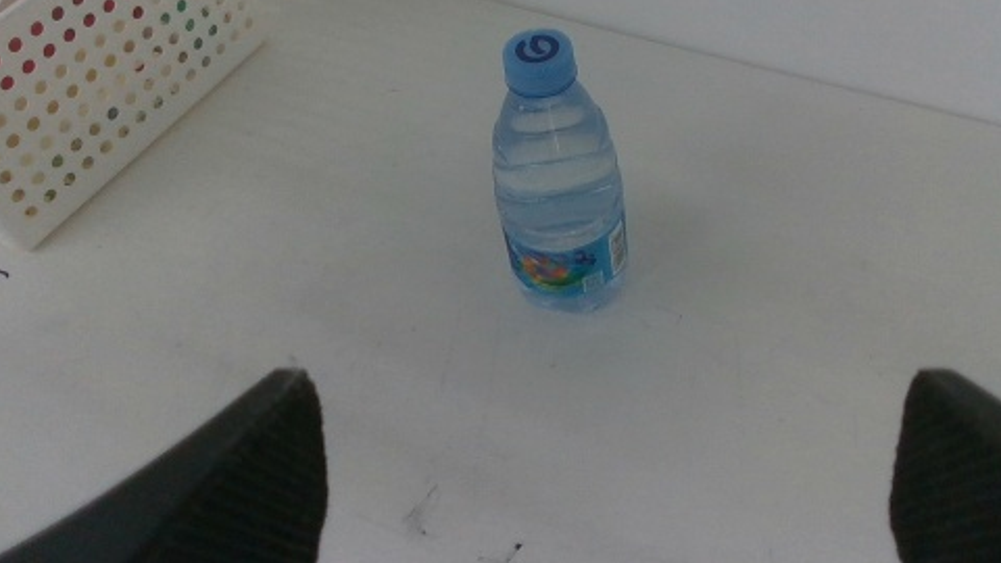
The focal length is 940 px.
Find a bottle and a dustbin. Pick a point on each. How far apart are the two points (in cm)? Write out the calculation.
Bottle: at (559, 180), depth ~ 43.4 cm
Dustbin: at (59, 44), depth ~ 53.7 cm
Gap in the image plane ~ 29.4 cm
Depth gap = 53.7 - 43.4 = 10.3 cm
Distance = sqrt(gap in the image plane**2 + depth gap**2) = sqrt(29.4**2 + 10.3**2) = 31.2 cm
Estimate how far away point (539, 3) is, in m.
0.72
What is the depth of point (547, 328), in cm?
51.6
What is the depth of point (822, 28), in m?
0.61
